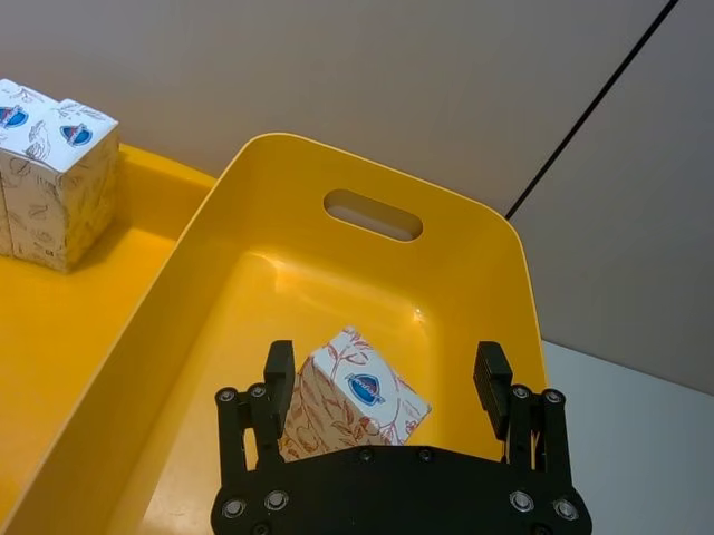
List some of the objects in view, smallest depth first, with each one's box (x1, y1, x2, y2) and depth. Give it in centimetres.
- white patterned box: [280, 327, 431, 460]; 20.9 cm
- white patterned box: [0, 99, 118, 271]; 24.0 cm
- yellow plastic bin: [0, 146, 215, 524]; 28.5 cm
- yellow plastic bin: [7, 135, 544, 535]; 36.7 cm

